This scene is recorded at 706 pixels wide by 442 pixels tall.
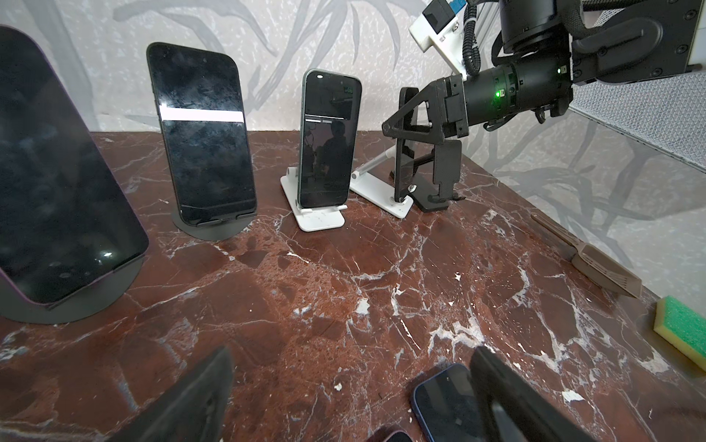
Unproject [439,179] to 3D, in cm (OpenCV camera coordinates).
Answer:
(14.8, -6.3, 41.5)

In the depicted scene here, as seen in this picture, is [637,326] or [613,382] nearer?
[613,382]

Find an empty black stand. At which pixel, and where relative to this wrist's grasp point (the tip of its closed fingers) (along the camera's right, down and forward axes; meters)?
(445, 168), offset (0.159, -0.131, 0.324)

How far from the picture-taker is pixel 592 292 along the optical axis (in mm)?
418

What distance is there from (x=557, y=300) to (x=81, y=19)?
73.5cm

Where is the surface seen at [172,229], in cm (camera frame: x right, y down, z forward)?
(-19.5, 1.0, 26.8)

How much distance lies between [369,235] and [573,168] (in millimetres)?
574

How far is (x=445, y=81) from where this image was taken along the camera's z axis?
27.5 cm

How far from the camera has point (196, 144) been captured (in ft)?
0.752

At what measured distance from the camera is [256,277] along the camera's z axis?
25.7 centimetres

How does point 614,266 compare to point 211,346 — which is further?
point 614,266

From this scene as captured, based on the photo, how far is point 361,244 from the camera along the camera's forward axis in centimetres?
33.6

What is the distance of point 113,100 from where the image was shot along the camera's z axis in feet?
1.179

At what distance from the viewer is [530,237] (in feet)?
1.605

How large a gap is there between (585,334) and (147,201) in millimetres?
588

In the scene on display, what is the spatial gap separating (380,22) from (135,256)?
576 millimetres

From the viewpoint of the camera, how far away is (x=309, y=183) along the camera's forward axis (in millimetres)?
300

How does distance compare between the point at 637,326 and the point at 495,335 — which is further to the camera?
the point at 637,326
